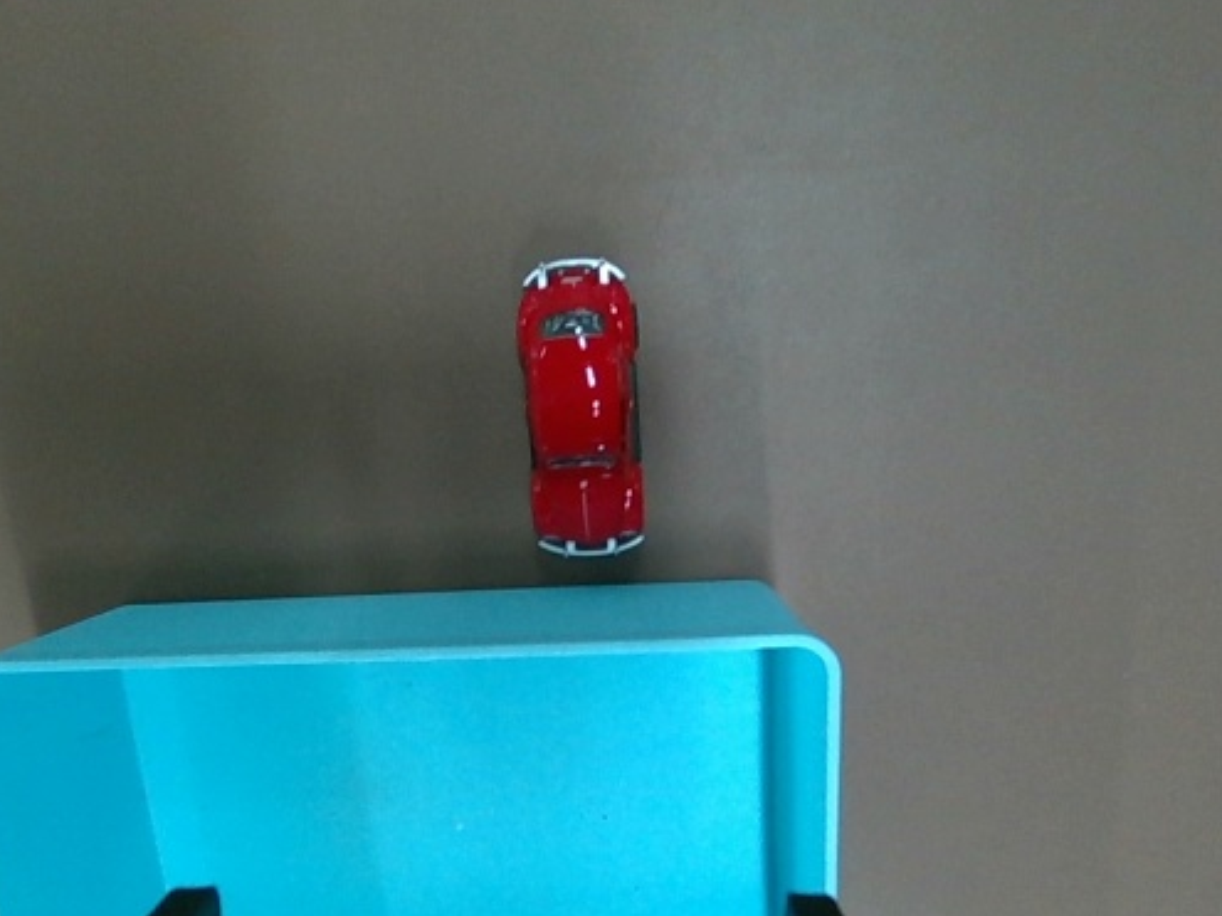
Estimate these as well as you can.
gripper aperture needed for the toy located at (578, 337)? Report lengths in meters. Roughly 0.044 m.
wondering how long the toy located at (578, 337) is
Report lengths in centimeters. Around 11.6 cm long.
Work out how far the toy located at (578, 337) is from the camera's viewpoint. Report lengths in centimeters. Somewhere near 35.5 cm.
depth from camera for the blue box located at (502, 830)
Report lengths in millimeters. Roughly 447 mm from the viewpoint.
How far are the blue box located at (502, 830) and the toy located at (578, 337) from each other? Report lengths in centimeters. About 23.1 cm.
